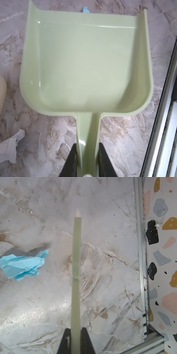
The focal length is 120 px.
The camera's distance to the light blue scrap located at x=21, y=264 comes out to 193 millimeters.
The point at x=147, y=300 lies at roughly 393 millimeters from the camera.
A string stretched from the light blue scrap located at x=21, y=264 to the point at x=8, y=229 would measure 60 millimeters.
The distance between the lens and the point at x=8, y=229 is 187 millimeters.
